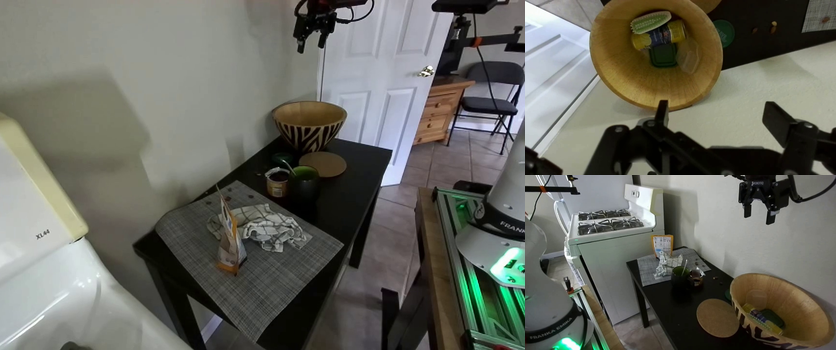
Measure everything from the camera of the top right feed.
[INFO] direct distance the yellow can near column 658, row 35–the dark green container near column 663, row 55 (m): 0.095
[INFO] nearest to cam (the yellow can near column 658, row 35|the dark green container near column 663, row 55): yellow can
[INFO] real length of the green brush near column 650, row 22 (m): 0.107
